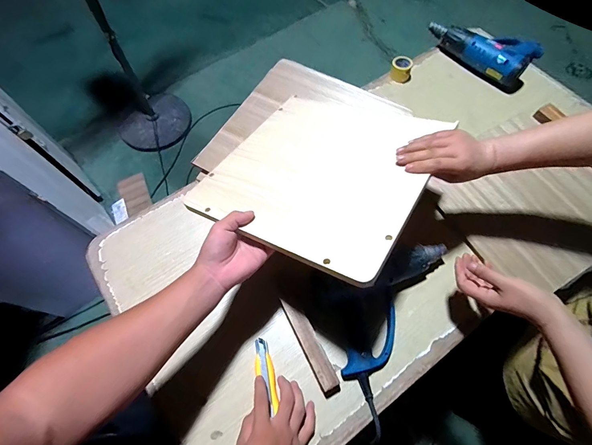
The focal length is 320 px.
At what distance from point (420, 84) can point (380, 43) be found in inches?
71.65

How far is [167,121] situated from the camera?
1.921 meters

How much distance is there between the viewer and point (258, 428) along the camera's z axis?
1.575 feet

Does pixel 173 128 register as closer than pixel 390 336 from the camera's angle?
No

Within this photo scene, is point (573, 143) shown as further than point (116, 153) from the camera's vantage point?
No

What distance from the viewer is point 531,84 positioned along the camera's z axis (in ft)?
2.767

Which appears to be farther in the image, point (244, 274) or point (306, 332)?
point (306, 332)

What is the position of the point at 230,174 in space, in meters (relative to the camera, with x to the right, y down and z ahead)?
(-0.121, -0.088, 0.590)

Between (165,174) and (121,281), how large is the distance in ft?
4.451

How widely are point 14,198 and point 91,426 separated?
3.048ft

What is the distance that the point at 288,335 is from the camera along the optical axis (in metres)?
0.588

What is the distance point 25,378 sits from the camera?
1.076ft

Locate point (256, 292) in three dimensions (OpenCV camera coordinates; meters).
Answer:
(-0.077, 0.136, 0.621)

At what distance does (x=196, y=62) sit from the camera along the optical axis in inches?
87.04

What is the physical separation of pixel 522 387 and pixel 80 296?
4.842 feet

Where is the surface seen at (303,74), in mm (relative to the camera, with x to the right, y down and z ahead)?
(17, -356, 769)

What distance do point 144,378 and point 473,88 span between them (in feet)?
3.153

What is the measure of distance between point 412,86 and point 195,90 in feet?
5.504

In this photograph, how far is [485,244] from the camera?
0.651m

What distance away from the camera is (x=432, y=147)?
0.495m

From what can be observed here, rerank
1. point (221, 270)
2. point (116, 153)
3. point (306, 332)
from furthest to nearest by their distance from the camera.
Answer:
point (116, 153) → point (306, 332) → point (221, 270)

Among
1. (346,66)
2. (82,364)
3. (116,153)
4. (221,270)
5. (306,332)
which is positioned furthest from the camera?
(346,66)

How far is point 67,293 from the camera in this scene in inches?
47.91
